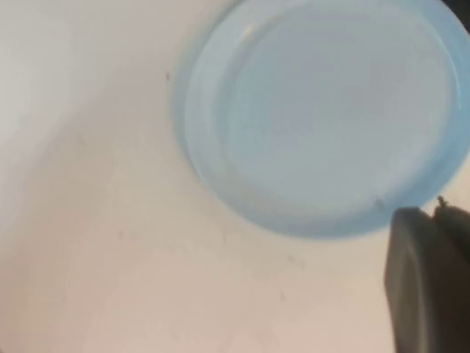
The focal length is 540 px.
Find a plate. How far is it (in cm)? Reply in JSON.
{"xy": [334, 100], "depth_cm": 36.7}
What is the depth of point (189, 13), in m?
0.427
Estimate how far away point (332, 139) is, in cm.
36.1
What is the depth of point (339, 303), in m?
0.337
